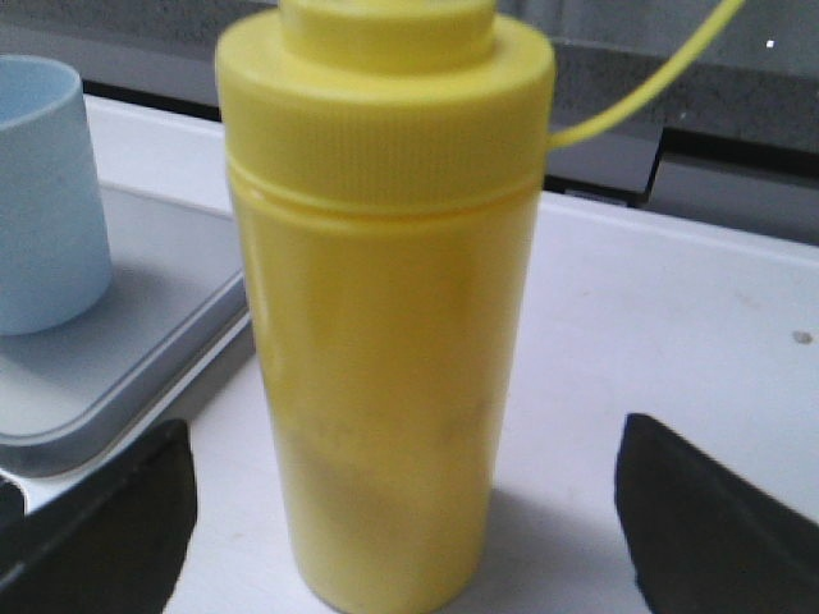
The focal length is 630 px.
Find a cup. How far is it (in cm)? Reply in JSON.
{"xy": [55, 256], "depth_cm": 21.9}
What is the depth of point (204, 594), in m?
0.196
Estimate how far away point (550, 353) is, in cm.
28.8
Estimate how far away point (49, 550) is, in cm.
7.2
